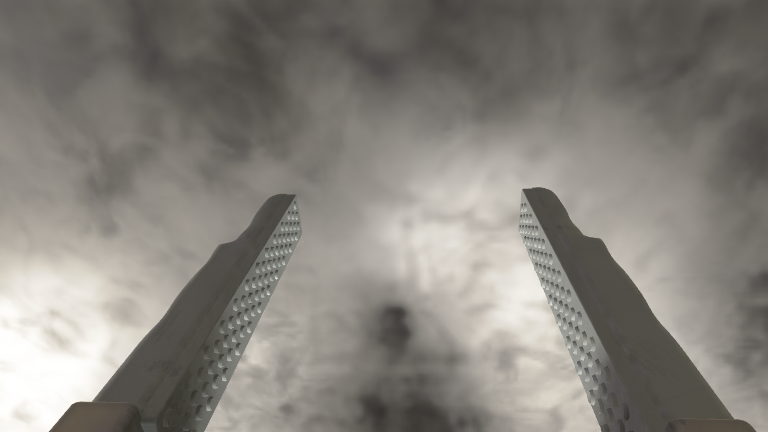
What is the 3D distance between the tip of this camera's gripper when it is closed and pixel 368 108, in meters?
0.053

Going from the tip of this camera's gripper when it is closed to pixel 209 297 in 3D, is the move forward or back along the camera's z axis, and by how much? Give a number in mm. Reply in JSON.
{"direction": "back", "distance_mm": 59}

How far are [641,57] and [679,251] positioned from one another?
0.307 ft

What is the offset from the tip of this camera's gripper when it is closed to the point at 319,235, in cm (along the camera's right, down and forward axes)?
(-4.0, 1.1, 5.5)

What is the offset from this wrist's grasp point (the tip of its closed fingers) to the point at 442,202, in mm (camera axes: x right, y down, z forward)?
(18, -5, 42)

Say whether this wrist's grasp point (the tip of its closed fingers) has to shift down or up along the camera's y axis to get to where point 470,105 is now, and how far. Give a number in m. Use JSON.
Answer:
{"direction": "up", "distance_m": 0.045}

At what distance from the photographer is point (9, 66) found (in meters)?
0.197

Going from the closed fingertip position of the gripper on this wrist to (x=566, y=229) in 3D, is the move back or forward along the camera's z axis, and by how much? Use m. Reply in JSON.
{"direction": "back", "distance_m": 0.038}

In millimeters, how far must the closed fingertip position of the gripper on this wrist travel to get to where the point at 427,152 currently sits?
43

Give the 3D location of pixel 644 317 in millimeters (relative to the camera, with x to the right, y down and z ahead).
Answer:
(54, 21, 95)

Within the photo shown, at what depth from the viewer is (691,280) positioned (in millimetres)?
219

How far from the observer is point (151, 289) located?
24.5 cm

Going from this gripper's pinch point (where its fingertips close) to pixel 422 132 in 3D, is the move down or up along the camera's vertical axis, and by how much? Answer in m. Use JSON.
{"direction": "up", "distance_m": 0.034}

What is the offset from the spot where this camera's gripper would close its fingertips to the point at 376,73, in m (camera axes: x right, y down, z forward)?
(-0.012, -0.057, 0.019)

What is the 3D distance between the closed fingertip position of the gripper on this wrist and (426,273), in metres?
0.068

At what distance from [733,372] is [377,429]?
0.653ft

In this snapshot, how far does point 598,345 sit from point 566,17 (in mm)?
133

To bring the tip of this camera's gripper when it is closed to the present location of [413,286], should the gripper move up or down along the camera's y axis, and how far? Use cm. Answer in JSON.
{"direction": "down", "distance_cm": 3.7}

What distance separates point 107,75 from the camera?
196mm

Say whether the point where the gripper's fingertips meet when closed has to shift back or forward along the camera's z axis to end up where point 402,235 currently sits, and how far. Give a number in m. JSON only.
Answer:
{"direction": "forward", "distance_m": 0.051}
